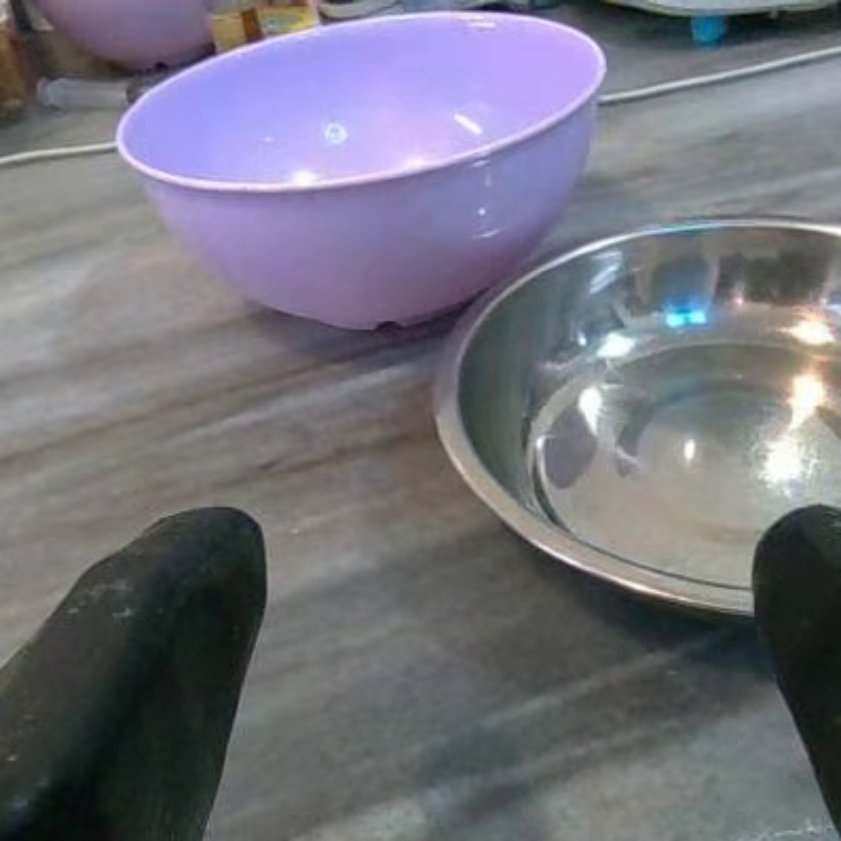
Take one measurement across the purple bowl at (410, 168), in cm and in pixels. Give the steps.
Actual size ≈ 11.4 cm
Edges: (152, 197), (589, 149)
Size in pixels = sqrt((589 - 152)^2 + (197 - 149)^2) = 440 px
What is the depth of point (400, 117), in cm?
29.5
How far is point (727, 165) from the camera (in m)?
0.323
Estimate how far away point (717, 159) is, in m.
0.327
